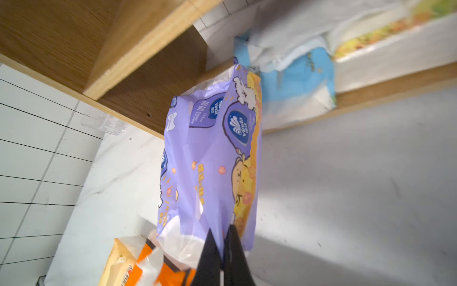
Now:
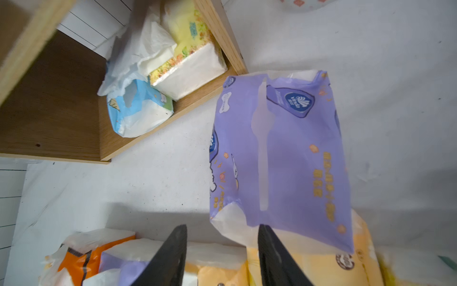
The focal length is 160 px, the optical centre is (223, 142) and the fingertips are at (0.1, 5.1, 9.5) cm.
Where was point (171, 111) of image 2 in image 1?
[332, 105]
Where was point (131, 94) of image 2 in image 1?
[285, 73]
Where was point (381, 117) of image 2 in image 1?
out of view
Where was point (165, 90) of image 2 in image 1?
[339, 75]
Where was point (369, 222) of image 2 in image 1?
out of view
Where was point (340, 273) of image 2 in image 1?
out of view
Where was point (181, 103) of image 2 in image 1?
[344, 98]
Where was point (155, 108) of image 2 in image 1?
[317, 96]
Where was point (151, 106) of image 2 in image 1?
[319, 92]
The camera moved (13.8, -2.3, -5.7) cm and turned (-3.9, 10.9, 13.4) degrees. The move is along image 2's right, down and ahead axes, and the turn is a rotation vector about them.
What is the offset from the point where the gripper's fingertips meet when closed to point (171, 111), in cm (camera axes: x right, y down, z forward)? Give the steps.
Match in image 1: (332, 105)
Lens distortion: small
Without the rotation = (332, 105) rotated by (3.9, -10.9, -13.4) degrees = (283, 78)
Disparity in x = 283 − 171 = 112 px
Pixels from centre = 283 − 223 = 60 px
Depth = (focal length × move right − pixels from centre × move ahead) / disparity = (160 × 13.8 − 60 × (-5.7)) / 112 = (2208 − (-342)) / 112 = 2550 / 112 = 22.8 cm
Right of the camera ≈ -7.5 cm
Down from the camera ≈ -4.1 cm
From the fingertips = (right, down, depth) − fingertips = (-7.5, -4.1, 22.8) − (0.1, 5.1, 9.5) = (-7.6, -9.2, 13.3) cm
Would the fingertips close on that exact spot? no
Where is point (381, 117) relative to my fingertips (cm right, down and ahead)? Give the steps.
Match in image 1: out of view, so can't triangulate
Estimated depth ≈ 15.0 cm
Right of the camera ≈ 14.9 cm
Down from the camera ≈ -2.2 cm
From the fingertips = (right, down, depth) − fingertips = (14.9, -2.2, 15.0) − (0.1, 5.1, 9.5) = (14.8, -7.3, 5.5) cm
Would the fingertips close on that exact spot? no
